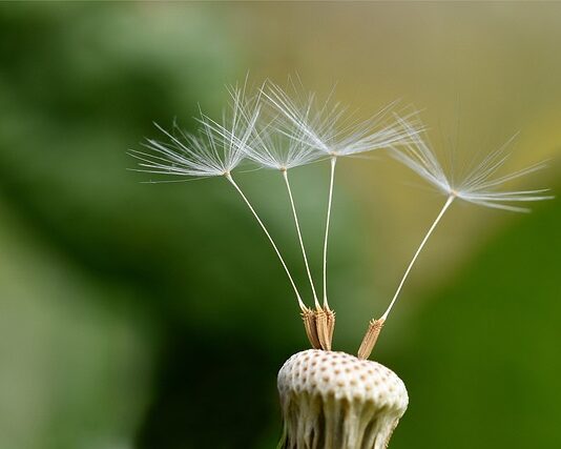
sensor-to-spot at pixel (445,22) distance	4.2 in
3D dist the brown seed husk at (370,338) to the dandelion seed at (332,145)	0.6 in
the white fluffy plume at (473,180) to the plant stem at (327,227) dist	0.4 in
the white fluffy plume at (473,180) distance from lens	3.6 in
